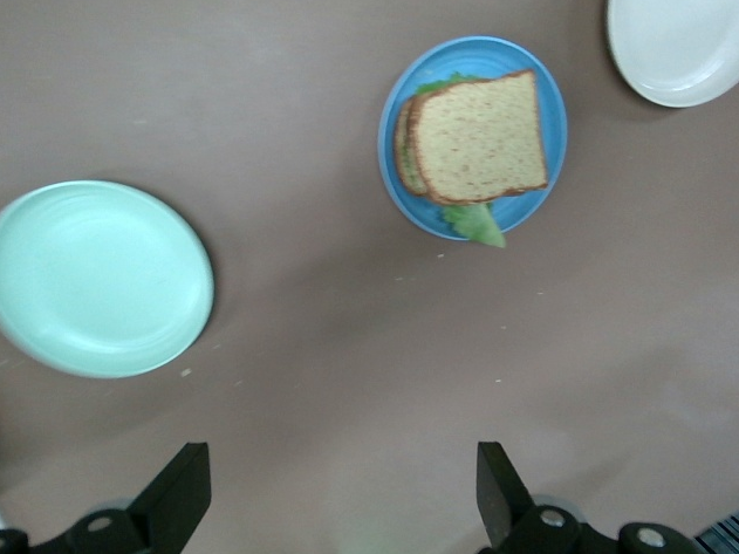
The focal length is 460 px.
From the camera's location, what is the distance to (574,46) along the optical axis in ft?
1.544

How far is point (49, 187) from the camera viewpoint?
403mm

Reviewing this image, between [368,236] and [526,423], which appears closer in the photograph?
[368,236]

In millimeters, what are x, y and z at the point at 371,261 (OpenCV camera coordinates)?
(3, -17, 505)

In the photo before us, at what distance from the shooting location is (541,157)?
44.4 cm

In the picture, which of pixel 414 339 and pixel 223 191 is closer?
pixel 223 191

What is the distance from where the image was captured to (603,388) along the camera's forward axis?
2.041ft

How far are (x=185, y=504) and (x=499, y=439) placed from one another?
0.560 meters

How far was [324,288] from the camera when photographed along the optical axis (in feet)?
1.656

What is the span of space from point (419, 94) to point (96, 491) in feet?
1.880

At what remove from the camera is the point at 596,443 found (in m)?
0.652

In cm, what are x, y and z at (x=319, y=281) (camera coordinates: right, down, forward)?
(-5.5, 0.5, 50.1)

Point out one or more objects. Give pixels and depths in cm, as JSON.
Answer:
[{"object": "beige plate", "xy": [682, 47], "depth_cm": 48.2}, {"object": "sandwich", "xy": [481, 136], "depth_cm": 42.5}, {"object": "blue plate", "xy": [522, 216], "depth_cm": 49.7}, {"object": "mint-green plate", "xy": [100, 280], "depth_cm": 45.1}]

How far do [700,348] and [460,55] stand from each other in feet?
1.735

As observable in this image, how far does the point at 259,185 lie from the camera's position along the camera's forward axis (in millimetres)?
458

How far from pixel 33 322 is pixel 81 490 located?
0.720 feet

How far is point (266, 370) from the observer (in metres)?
0.522
